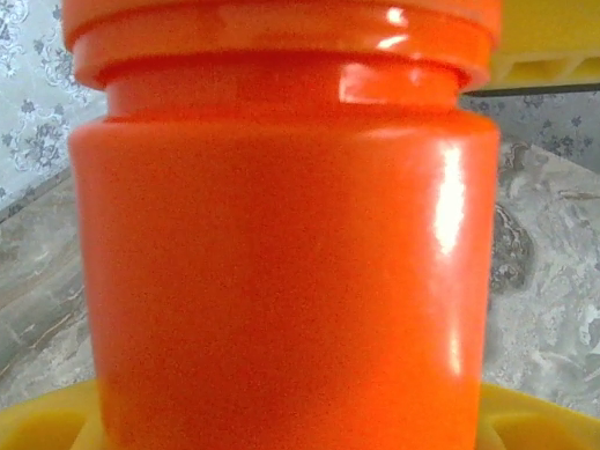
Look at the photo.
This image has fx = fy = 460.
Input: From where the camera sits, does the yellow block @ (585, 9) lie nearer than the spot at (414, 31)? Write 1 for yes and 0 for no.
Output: 0
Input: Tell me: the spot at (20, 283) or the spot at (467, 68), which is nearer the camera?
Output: The spot at (467, 68)
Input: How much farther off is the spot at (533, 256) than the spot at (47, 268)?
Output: About 6.7cm
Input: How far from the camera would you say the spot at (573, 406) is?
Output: About 36.2cm
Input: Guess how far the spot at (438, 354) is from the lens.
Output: About 5.3cm
